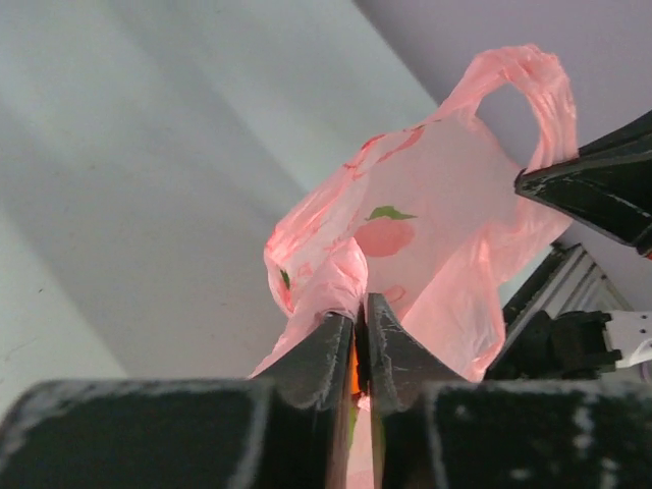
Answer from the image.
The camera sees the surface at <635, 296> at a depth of 78.0 cm.
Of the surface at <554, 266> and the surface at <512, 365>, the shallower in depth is the surface at <512, 365>.
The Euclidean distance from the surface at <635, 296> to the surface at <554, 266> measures 17.8 cm.
